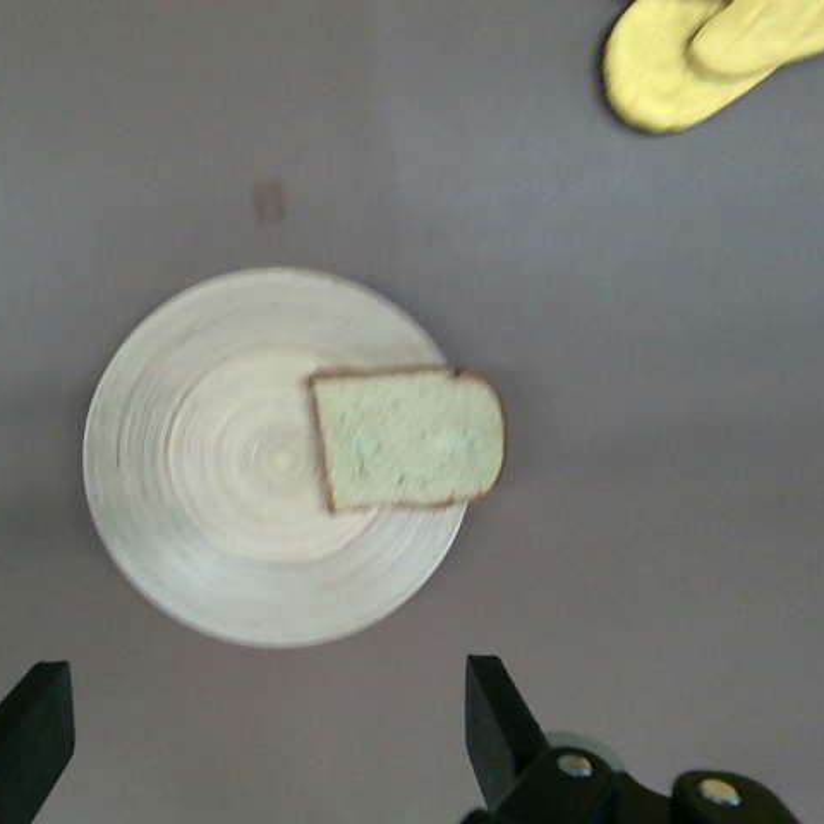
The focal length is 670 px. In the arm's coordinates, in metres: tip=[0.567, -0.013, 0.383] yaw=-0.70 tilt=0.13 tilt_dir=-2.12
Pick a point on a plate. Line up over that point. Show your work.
Plate: pixel (203, 476)
Going straight down, the gripper lands at: (291, 394)
Gap right in the picture ≈ -0.075 m
Gap up in the picture ≈ -0.067 m
Picture right, in the arm's axes = (cos(yaw), sin(yaw)) = (cos(-0.70), sin(-0.70)) = (0.765, -0.644)
Picture up, in the arm's axes = (-sin(yaw), cos(yaw)) = (0.644, 0.765)
Move = gap right · picture right + gap up · picture up = -0.075 · (0.765, -0.644) + (-0.067) · (0.644, 0.765) = (-0.101, -0.003) m
Target = tip + move = (0.567, -0.013) + (-0.101, -0.003) = (0.466, -0.016) m
Length of the move = √((-0.101)² + (-0.003)²) = 0.101 m
Lined up before the move (within 0.02 m)? 0.101 ≥ 0.02, so no
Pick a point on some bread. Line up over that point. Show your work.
Bread: pixel (409, 436)
Going straight down, the gripper lands at: (291, 394)
Gap right in the picture ≈ 0.089 m
Gap up in the picture ≈ -0.028 m
Picture right, in the arm's axes = (cos(yaw), sin(yaw)) = (cos(-0.70), sin(-0.70)) = (0.765, -0.644)
Picture up, in the arm's axes = (-sin(yaw), cos(yaw)) = (0.644, 0.765)
Move = gap right · picture right + gap up · picture up = 0.089 · (0.765, -0.644) + (-0.028) · (0.644, 0.765) = (0.050, -0.079) m
Target = tip + move = (0.567, -0.013) + (0.050, -0.079) = (0.617, -0.092) m
Length of the move = √(0.050² + (-0.079)²) = 0.093 m
Lined up before the move (within 0.02 m)? 0.093 ≥ 0.02, so no
